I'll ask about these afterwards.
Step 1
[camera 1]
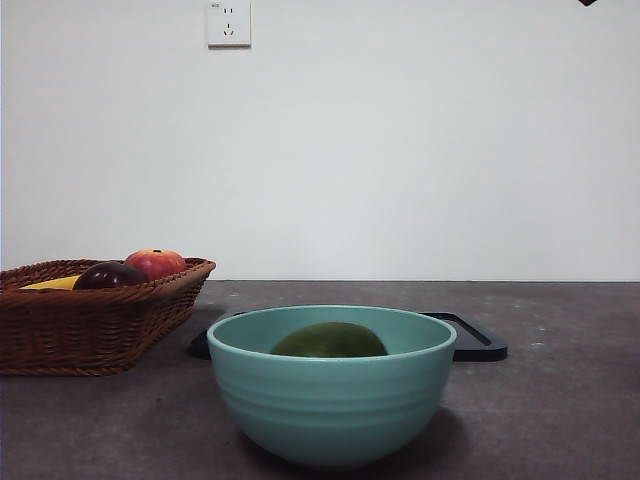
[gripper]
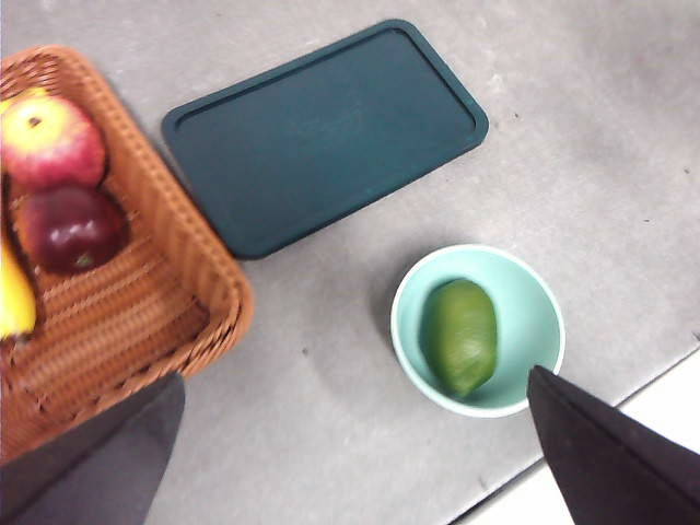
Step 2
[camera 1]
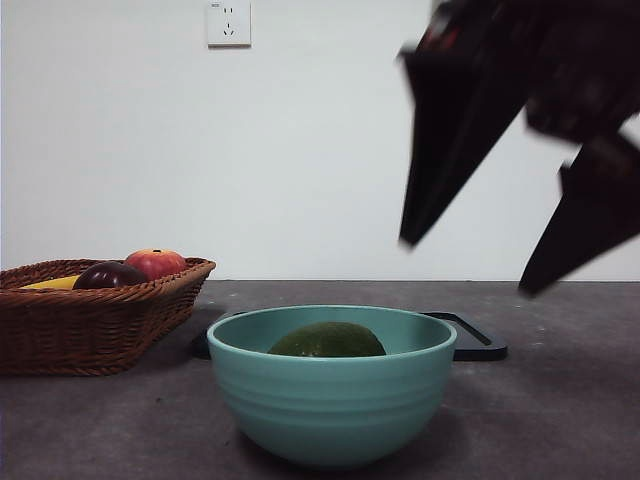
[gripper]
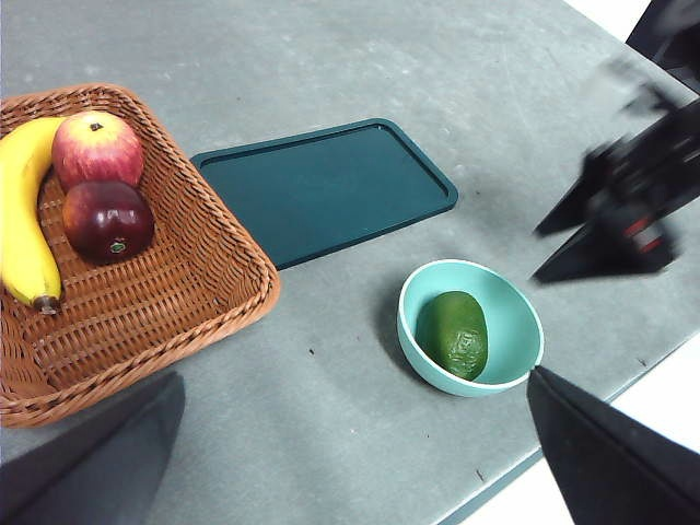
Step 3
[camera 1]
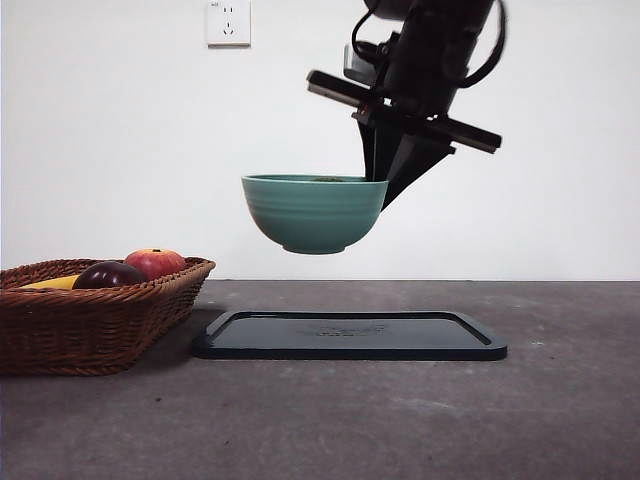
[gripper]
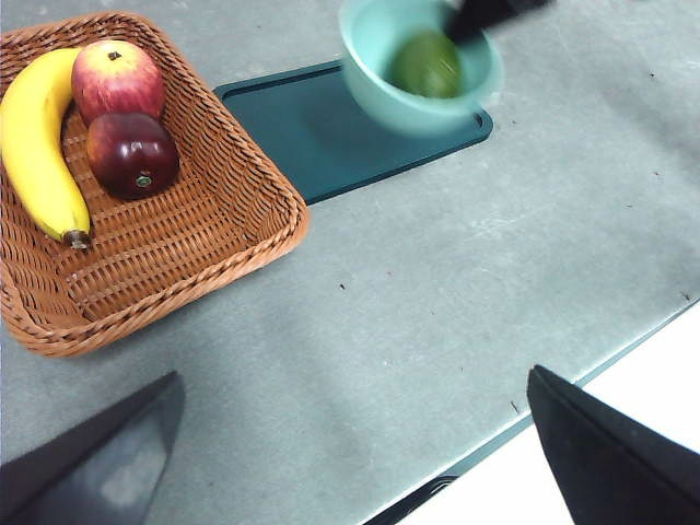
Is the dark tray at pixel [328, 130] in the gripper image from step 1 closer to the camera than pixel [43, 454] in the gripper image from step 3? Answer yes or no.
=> No.
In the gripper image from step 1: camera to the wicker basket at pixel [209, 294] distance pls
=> 35.6cm.
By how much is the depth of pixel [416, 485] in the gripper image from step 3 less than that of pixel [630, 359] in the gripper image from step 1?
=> 6.7cm.
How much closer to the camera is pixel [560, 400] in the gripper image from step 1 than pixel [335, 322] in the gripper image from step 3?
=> 27.6cm.
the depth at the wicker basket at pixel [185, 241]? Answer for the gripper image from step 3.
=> 38.6cm.
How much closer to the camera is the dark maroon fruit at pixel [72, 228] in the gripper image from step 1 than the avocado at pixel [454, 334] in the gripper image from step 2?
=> 5.6cm.
